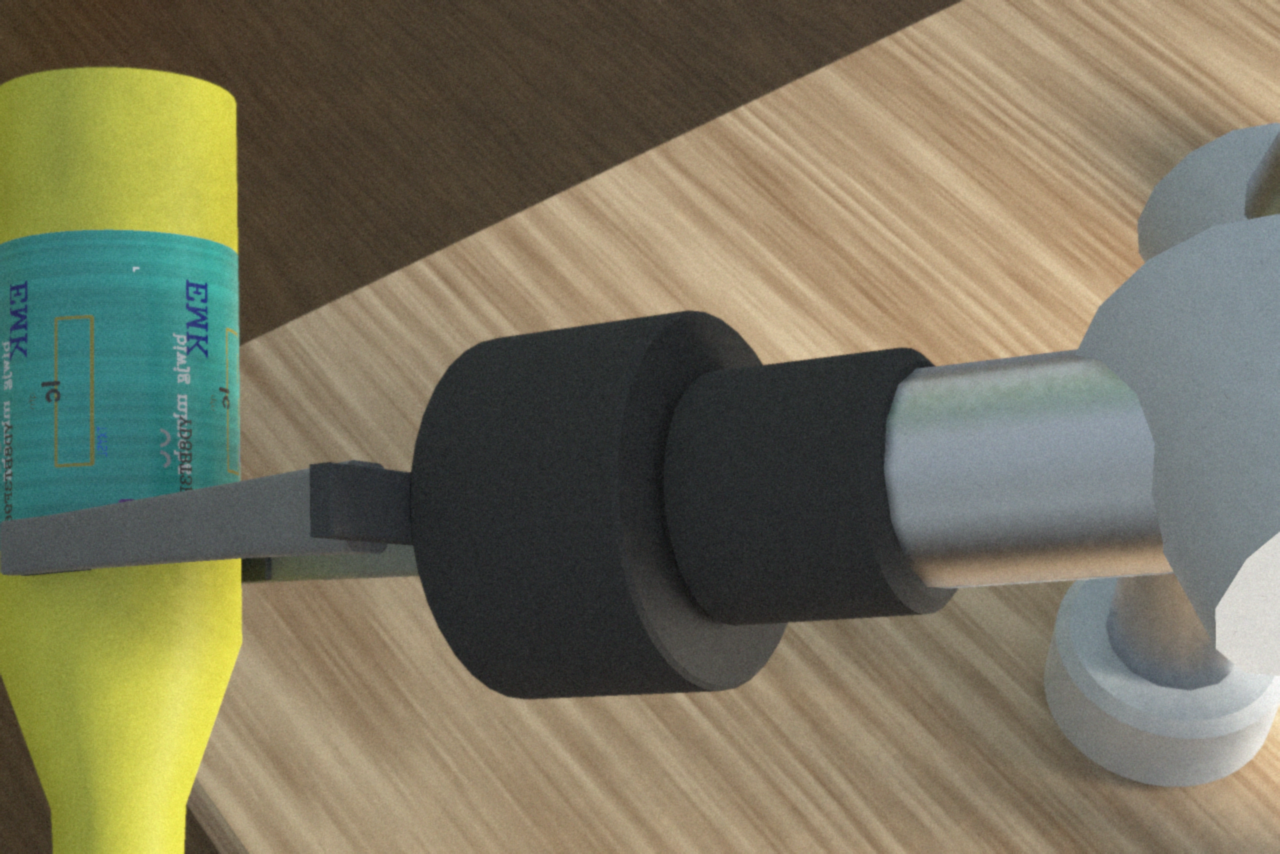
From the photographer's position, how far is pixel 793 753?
0.730 meters

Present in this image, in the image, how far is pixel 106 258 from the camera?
0.536 m

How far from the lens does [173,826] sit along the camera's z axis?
21.35 inches

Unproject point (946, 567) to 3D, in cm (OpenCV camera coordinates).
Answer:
(5.8, 2.7, 42.8)

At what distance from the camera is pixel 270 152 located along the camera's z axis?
6.695 feet

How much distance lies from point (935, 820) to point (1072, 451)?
1.084ft

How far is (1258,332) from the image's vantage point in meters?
0.389

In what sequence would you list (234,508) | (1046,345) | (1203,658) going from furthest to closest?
(1046,345), (1203,658), (234,508)

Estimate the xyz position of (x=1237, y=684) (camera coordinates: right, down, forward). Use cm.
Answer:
(18.8, 8.1, 70.6)

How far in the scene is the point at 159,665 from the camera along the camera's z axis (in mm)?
530

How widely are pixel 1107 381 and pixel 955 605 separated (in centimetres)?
36.9

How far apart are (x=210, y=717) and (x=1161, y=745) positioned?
0.309 meters

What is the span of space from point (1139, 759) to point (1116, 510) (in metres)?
0.328

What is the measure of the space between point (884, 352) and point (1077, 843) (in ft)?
1.040

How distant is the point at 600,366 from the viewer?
0.450 meters

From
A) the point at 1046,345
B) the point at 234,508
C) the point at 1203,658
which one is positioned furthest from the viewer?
the point at 1046,345

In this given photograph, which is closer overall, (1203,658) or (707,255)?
(1203,658)

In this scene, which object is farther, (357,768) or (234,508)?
(357,768)

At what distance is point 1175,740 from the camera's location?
27.50 inches

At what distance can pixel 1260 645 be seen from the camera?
0.395 metres

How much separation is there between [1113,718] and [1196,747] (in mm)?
27

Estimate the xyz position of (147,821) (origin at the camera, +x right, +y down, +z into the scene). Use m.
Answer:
(-0.117, 0.094, 0.536)

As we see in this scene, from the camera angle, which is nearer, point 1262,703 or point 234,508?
point 234,508
